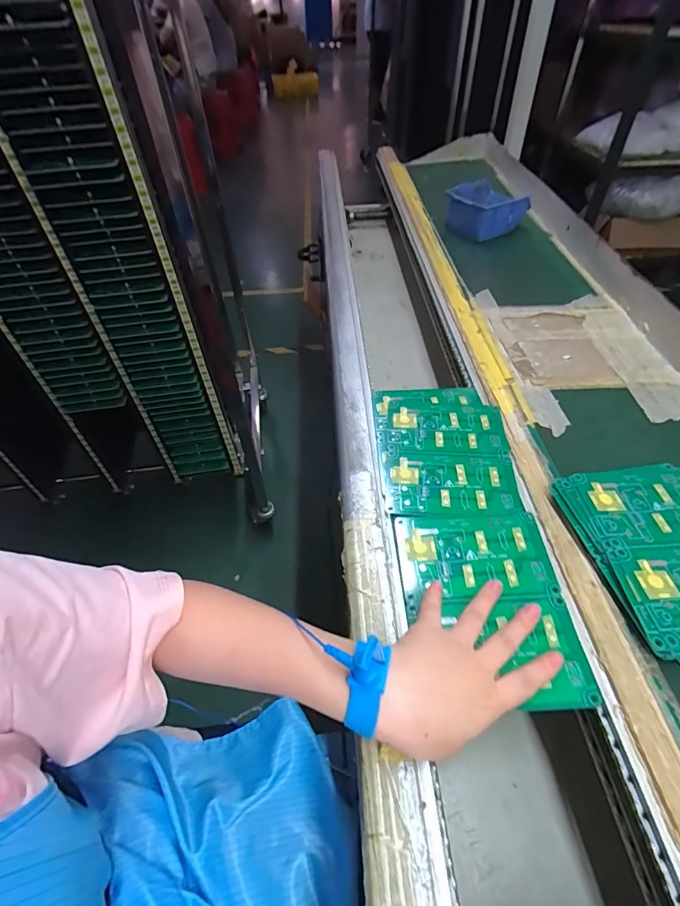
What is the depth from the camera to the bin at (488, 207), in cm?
89.0
